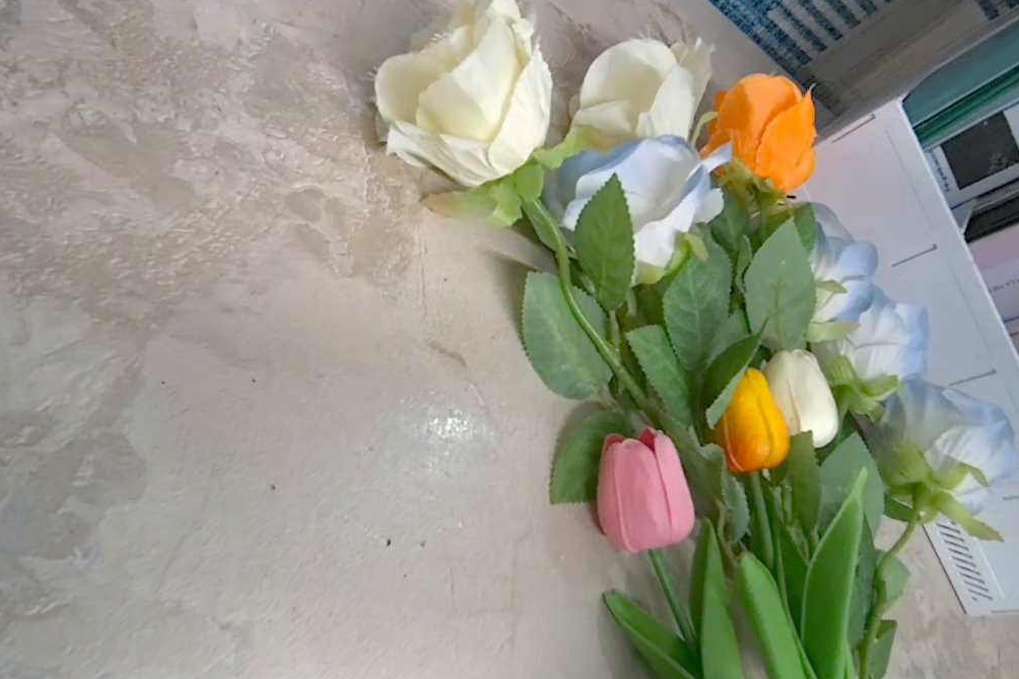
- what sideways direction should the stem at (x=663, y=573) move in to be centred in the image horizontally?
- Left.
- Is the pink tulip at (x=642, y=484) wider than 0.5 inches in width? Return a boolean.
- True
